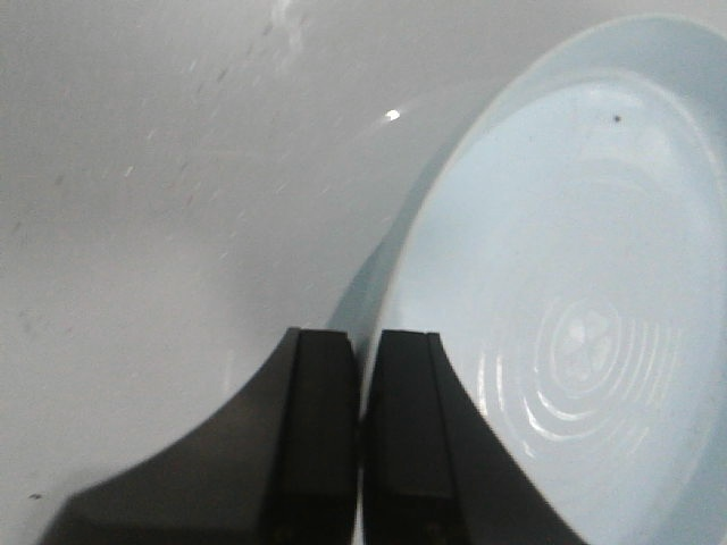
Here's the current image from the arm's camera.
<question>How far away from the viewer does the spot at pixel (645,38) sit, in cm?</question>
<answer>approximately 14.5 centimeters</answer>
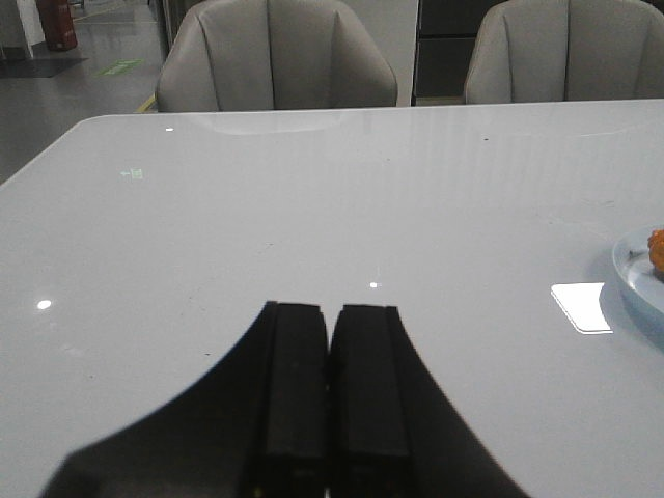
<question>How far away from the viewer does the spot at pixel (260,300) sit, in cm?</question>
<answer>approximately 40.2 centimeters</answer>
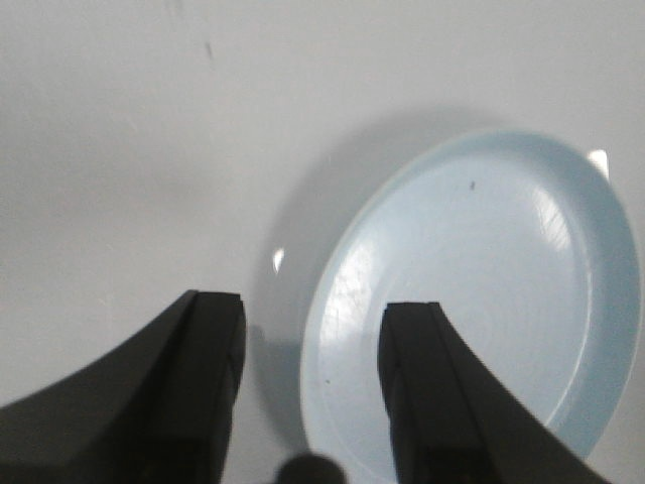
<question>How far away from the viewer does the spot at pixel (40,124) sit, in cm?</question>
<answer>approximately 16.3 centimeters</answer>
